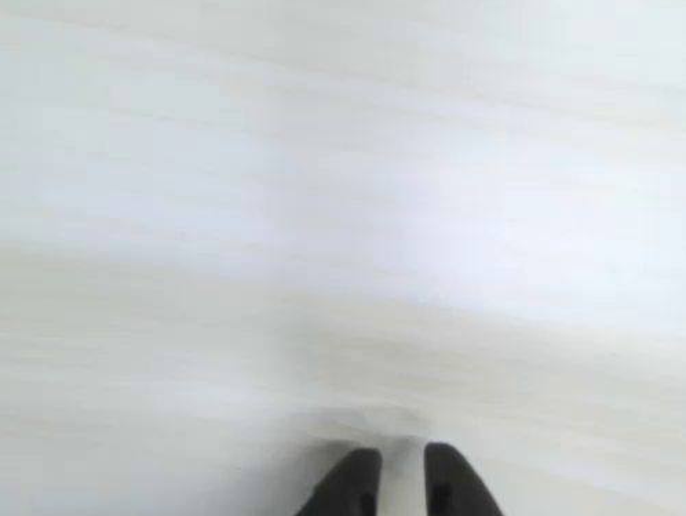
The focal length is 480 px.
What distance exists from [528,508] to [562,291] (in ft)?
0.19

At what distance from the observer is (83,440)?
117 mm

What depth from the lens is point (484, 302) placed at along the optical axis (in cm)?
12.6

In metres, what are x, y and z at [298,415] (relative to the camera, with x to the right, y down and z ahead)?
(-0.012, 0.041, 0.121)

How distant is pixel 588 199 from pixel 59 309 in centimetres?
14.1

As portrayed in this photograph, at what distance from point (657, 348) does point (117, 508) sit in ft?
0.48

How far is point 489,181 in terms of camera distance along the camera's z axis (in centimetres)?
13.0

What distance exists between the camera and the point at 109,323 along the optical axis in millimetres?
121

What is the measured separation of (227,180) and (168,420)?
0.06m

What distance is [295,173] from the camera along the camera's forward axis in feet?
0.42

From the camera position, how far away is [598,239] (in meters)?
0.13

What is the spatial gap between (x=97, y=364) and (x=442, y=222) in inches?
3.82

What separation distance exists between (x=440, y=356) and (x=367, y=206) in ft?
0.14

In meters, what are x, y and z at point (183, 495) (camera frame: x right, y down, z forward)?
(-0.041, 0.061, 0.117)

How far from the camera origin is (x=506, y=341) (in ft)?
0.41

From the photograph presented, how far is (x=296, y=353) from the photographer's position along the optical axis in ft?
0.40

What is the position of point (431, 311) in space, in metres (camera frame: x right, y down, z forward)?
(0.023, 0.014, 0.125)

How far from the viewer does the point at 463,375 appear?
0.406ft
